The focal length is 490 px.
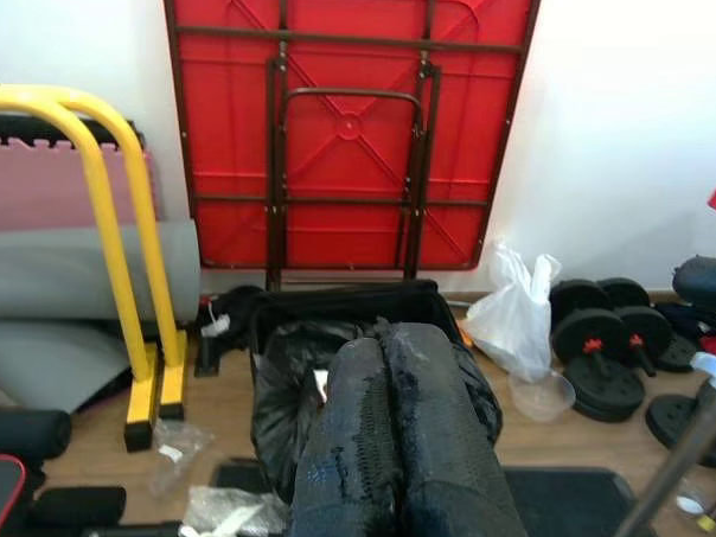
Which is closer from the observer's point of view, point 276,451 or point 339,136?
point 276,451

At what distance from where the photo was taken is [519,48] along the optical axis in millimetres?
1210

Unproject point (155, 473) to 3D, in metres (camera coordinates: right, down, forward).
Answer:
(-0.434, 0.441, 1.030)

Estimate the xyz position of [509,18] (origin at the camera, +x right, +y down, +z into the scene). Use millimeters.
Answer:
(373, -615, 1174)

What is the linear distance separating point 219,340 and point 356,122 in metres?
0.72

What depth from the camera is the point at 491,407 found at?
3.270 feet

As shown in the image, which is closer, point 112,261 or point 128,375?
point 112,261

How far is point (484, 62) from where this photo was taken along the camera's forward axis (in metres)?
1.22

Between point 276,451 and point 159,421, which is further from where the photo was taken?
point 159,421

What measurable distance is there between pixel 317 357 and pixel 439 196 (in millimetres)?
592

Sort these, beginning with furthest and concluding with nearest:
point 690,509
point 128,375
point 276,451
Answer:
point 128,375 > point 690,509 > point 276,451

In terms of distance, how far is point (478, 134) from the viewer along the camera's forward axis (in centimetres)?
131.3

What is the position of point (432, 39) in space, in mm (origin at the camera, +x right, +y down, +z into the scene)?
(183, -561, 1172)

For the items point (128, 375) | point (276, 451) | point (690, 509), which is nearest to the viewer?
point (276, 451)

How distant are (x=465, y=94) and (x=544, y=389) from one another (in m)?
0.84

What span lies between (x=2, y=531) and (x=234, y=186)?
3.152ft

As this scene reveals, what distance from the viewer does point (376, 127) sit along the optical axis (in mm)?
1259

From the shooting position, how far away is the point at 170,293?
1196 mm

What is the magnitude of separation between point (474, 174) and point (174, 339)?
92.9cm

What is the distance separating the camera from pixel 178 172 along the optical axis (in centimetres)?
131.8

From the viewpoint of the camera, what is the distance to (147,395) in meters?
1.17

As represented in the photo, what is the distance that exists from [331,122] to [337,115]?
0.02 metres

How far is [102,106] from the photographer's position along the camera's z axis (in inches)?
36.91
